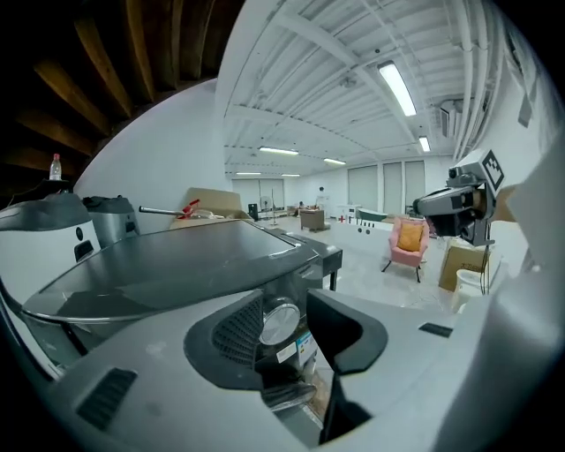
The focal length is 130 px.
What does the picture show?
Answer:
A wide fisheye view of a large white room with a dark glossy surface in front, a pink chair with an orange cushion, and a robot arm or gripper on the right.
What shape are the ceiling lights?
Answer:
Long, thin rectangles
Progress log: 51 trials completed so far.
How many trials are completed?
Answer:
So far, 51 trials have been completed.
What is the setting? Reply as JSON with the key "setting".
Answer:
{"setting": "large white indoor room"}
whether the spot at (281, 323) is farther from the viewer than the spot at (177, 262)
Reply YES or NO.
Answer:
NO
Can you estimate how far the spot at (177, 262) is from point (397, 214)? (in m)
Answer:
about 6.04 m
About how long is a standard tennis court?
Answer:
A standard tennis court is about 23.8 metres (78 feet) long.
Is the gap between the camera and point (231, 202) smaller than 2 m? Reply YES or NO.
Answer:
YES
